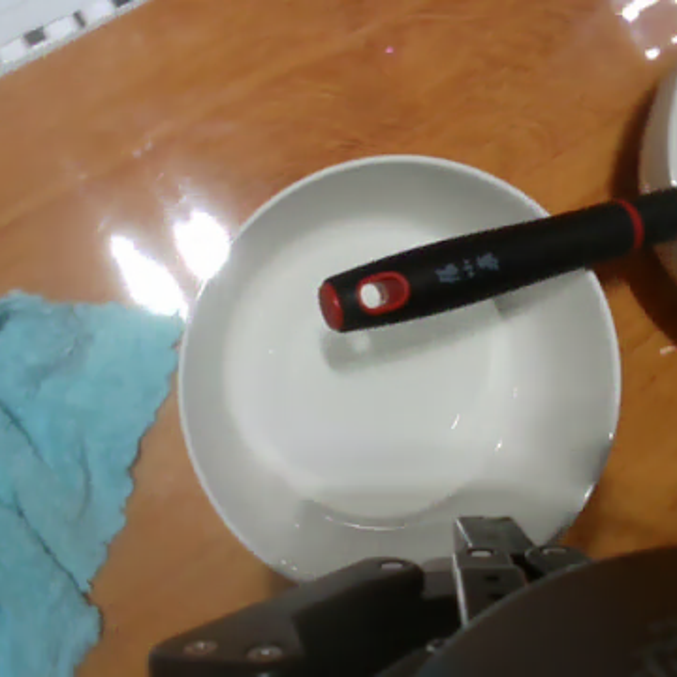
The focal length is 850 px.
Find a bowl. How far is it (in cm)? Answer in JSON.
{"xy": [369, 433], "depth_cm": 41.4}
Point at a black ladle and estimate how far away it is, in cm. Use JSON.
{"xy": [456, 271], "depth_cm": 30.5}
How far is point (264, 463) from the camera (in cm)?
39.8
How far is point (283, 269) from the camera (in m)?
0.39
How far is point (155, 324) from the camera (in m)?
0.41
